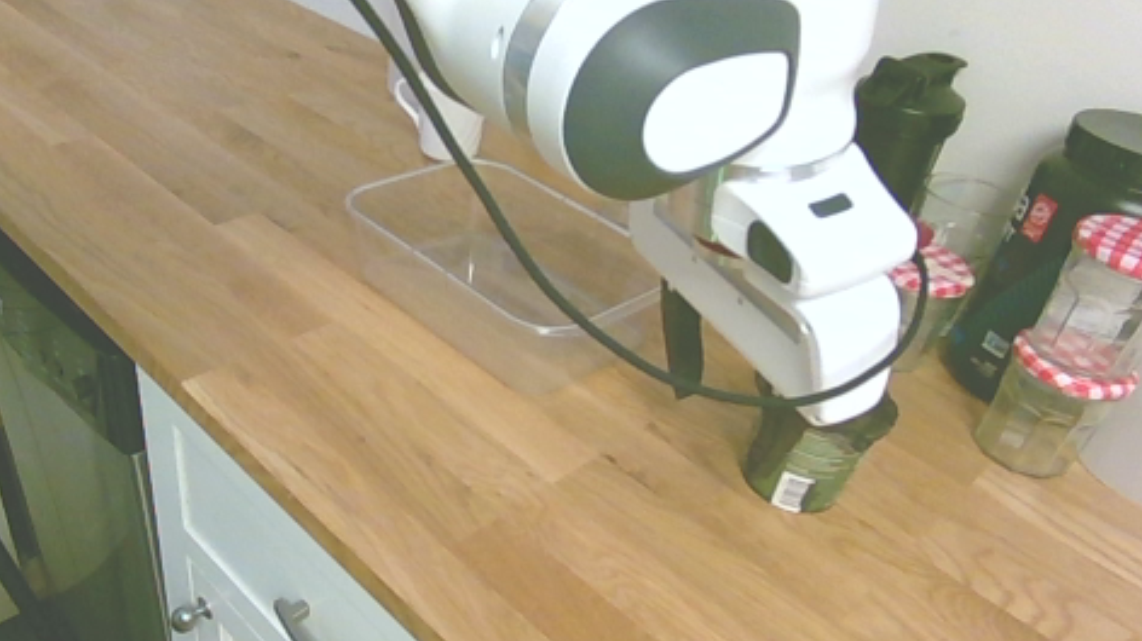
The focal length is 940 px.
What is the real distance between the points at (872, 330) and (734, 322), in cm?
8.7
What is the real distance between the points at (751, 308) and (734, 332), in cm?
2.6
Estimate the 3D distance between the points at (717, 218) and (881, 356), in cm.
10.4
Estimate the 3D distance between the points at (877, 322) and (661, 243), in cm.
15.7
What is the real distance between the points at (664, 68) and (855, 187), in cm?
14.8
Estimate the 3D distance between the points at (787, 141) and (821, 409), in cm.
13.3
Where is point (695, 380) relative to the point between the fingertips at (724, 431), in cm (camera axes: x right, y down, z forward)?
-1.3, -3.3, 2.2
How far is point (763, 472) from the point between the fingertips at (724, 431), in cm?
5.0
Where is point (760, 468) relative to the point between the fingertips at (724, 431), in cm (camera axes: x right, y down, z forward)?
0.7, 1.9, -5.0
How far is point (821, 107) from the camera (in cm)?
42.5
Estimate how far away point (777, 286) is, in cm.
45.5
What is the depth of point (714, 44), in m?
0.356
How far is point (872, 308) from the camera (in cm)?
44.3
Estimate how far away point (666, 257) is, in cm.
57.2
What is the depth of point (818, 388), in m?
0.460
